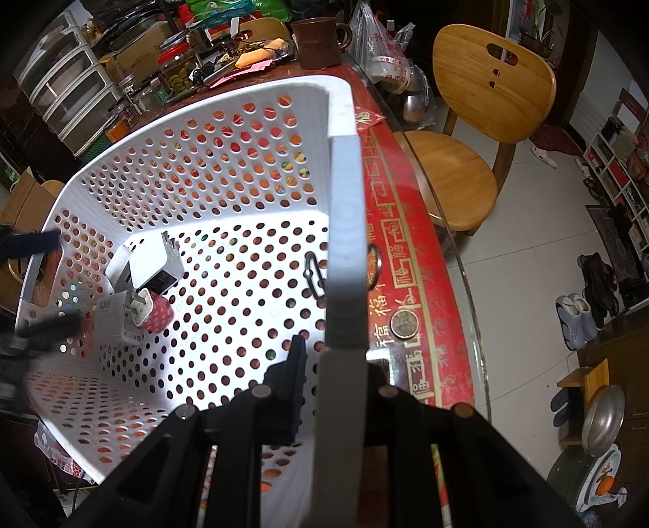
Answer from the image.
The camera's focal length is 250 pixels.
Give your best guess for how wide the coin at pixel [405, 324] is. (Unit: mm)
23
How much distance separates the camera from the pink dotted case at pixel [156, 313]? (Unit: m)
0.191
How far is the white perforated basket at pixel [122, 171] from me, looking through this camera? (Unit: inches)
7.2
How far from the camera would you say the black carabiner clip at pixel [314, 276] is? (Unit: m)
0.200
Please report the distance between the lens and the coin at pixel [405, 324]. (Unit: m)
0.175
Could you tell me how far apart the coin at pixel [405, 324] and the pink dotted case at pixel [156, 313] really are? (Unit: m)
0.213
